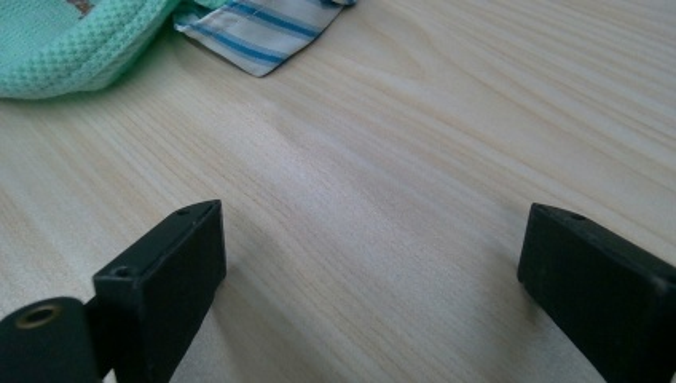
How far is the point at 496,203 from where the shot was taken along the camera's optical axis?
0.365ft

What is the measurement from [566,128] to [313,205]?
0.097m

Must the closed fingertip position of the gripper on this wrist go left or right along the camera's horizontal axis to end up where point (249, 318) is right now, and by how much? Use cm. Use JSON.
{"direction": "left", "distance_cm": 3.3}

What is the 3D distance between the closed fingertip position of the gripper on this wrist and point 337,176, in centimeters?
1.5

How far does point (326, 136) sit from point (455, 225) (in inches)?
2.10

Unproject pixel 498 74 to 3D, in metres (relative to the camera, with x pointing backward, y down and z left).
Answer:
(-0.138, -0.047, -0.064)

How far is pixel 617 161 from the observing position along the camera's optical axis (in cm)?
11.9

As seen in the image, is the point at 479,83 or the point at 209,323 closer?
the point at 209,323

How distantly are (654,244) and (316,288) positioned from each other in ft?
0.339

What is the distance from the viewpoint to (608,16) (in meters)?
0.155

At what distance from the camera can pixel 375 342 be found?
92mm

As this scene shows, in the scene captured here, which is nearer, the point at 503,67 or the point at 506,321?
the point at 506,321

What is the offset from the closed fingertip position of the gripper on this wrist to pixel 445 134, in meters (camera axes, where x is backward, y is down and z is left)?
(-0.012, -0.027, -0.030)

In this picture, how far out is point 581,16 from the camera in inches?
6.11

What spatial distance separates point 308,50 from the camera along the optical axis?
0.476 ft

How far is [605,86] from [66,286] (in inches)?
7.83

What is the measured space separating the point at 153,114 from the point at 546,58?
0.158 metres

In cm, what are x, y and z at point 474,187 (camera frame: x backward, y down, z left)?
(-11.4, -0.1, -4.5)

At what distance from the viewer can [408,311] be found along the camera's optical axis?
3.76 inches

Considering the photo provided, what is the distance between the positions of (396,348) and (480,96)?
97 mm

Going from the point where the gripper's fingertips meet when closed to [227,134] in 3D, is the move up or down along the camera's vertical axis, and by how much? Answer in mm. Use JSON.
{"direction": "up", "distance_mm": 27}

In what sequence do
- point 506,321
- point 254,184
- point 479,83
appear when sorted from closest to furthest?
point 506,321 < point 254,184 < point 479,83

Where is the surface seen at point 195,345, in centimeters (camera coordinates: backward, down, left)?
(-9.2, 4.1, 3.8)

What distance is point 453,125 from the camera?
126 mm

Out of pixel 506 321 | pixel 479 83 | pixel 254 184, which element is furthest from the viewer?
pixel 479 83

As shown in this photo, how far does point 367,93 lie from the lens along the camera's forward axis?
133mm

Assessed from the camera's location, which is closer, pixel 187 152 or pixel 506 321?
pixel 506 321
